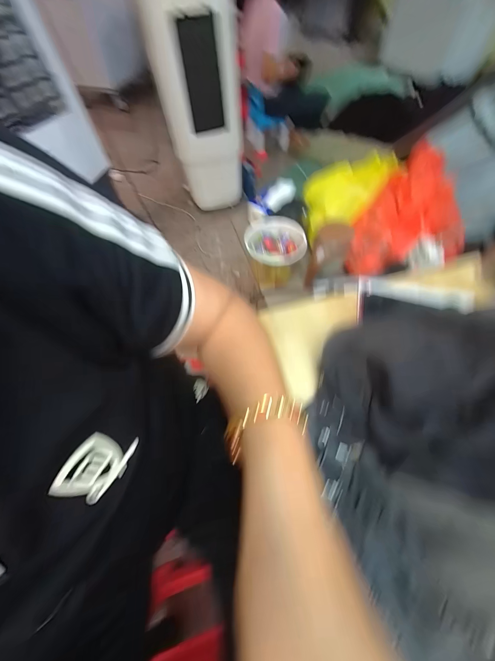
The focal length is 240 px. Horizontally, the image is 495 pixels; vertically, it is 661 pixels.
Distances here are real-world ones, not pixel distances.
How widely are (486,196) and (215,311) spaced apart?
839 millimetres

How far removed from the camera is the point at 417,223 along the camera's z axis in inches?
22.86

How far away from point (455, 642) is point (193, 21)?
5.204 feet

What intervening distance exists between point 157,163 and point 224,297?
2.209 metres

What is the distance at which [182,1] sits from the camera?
0.897 metres

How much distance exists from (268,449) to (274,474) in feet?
0.042

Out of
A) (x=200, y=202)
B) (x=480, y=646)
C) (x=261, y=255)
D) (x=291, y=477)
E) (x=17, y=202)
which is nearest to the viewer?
(x=17, y=202)

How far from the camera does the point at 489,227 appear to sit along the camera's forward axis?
0.650 m

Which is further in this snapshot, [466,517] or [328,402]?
[328,402]

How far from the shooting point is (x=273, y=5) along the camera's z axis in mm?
1436

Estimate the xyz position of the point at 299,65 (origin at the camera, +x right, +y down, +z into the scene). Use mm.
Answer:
(341, -1724, 1592)

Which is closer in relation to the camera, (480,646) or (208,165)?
(480,646)

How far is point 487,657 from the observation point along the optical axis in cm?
16.9

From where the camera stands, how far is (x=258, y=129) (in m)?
2.011

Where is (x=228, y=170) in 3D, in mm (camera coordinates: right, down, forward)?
(-101, -851, 1300)

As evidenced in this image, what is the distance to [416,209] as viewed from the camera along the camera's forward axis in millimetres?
576

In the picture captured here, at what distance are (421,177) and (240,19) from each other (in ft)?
6.744

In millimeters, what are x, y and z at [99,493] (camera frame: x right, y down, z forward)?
(-94, 104, 155)

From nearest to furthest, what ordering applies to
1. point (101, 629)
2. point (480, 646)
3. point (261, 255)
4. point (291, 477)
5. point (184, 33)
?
point (291, 477), point (480, 646), point (101, 629), point (261, 255), point (184, 33)

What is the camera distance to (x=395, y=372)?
289 mm

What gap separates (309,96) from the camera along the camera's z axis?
1.736 m

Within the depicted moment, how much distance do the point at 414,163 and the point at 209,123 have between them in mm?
1187

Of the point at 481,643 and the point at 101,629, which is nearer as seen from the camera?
the point at 481,643
